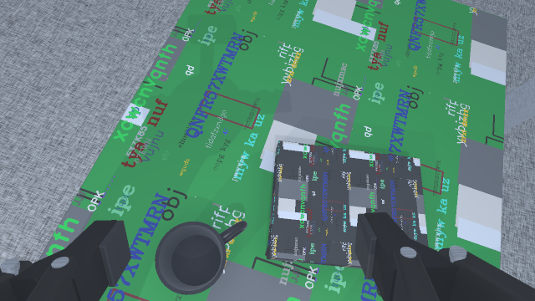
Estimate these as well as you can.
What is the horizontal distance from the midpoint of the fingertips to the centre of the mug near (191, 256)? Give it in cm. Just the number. 4.7
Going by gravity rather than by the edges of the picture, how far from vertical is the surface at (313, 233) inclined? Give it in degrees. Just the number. 90
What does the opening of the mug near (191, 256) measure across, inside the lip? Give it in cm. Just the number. 6.8
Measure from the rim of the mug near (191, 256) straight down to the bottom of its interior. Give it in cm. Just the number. 6.0
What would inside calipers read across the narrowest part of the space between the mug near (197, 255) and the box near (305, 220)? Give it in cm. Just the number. 3.1
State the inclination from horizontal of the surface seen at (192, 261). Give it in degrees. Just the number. 0
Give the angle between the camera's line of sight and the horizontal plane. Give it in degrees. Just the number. 67
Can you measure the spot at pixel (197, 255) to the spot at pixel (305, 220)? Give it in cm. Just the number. 14.4
